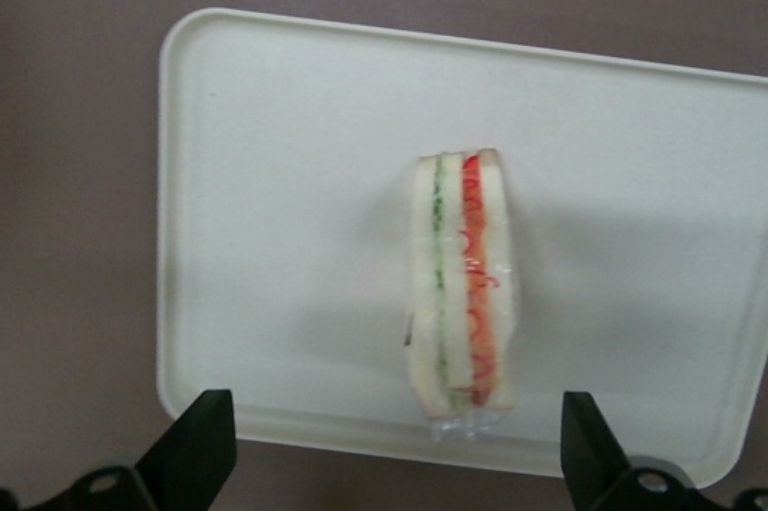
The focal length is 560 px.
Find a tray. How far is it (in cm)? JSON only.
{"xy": [267, 129], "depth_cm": 32.8}
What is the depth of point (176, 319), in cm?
35.5
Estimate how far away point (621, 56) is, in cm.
31.5
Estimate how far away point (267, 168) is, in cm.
33.3
